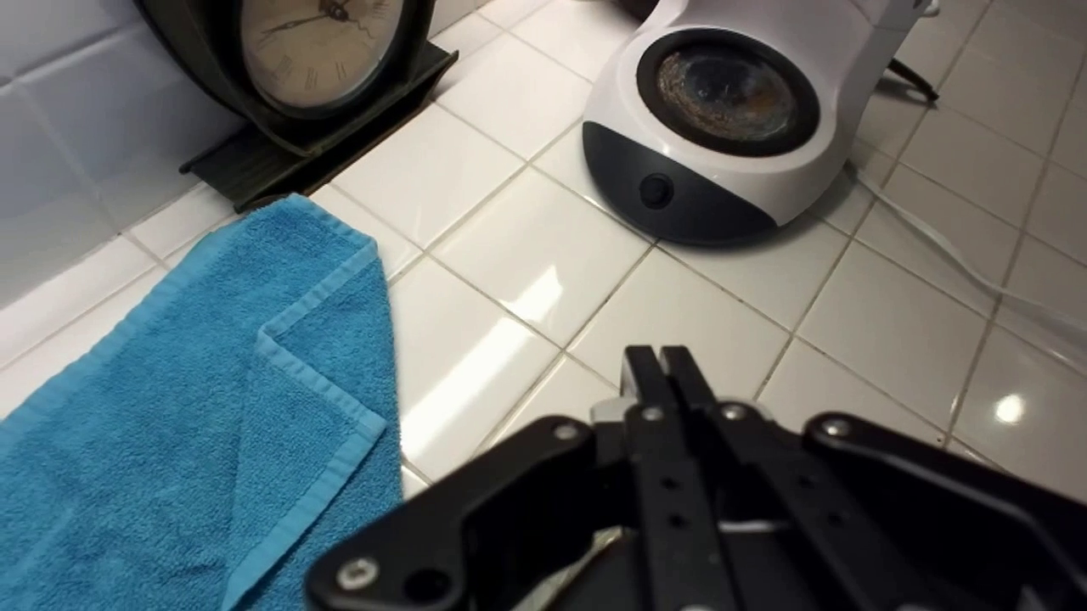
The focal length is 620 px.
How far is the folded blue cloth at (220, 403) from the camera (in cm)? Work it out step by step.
True size ≈ 19.3 cm
Endpoints: (23, 403), (397, 403)
Size in pixels = 397 - 23 = 374 px
Depth = focal length × true size / size in pixels = 620 × 19.3 / 374 = 32.0 cm
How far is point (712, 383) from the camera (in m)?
0.389
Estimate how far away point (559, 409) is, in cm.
36.6
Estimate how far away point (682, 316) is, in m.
0.414
